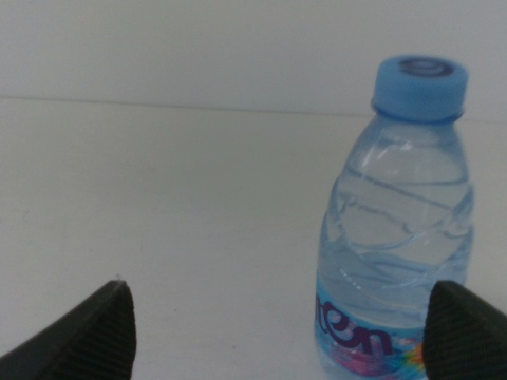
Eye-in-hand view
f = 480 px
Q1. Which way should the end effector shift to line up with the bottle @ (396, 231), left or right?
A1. right

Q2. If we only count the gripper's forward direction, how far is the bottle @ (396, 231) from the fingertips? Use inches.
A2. 2.8 inches

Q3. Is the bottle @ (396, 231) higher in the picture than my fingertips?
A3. yes

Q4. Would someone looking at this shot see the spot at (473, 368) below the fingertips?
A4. yes

